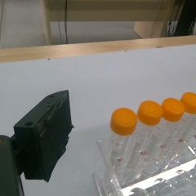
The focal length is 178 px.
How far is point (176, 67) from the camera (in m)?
0.458
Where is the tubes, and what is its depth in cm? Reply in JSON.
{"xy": [158, 111], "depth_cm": 15.0}
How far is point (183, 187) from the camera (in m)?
0.162
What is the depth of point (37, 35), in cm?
195.5
